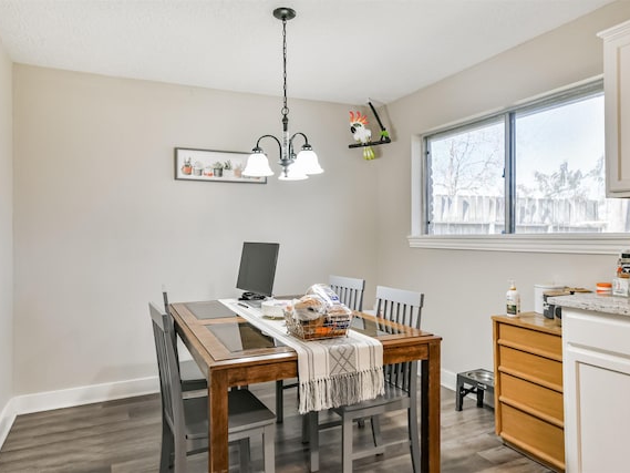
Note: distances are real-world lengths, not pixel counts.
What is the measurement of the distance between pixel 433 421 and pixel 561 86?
6.81ft

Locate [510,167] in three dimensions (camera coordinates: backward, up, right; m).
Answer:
(-3.15, 0.48, 1.36)

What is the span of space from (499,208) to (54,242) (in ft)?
10.6

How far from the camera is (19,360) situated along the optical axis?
313 centimetres

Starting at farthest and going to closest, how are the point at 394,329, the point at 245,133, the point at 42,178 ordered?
the point at 245,133 > the point at 42,178 > the point at 394,329

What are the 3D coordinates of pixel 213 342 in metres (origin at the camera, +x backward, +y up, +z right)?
(-1.97, -0.47, -0.45)

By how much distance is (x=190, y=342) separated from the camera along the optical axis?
205cm

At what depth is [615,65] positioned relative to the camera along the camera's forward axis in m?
2.13

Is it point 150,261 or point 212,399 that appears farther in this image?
point 150,261

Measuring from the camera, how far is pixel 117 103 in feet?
11.1

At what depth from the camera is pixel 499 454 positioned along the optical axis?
251 centimetres

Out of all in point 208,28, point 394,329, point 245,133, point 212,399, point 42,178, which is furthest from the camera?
point 245,133

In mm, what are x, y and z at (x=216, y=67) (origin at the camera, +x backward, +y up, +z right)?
(-3242, 1235, -719)

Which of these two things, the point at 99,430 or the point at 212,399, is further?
the point at 99,430

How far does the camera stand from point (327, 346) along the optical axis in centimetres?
188

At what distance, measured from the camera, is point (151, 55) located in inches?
119

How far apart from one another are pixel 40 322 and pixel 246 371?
2.26 meters

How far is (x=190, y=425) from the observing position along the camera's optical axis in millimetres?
1849

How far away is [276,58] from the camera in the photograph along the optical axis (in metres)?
3.10

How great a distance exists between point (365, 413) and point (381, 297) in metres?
0.76

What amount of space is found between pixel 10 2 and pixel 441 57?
260 cm

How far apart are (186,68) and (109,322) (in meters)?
2.00

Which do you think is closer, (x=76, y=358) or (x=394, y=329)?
(x=394, y=329)
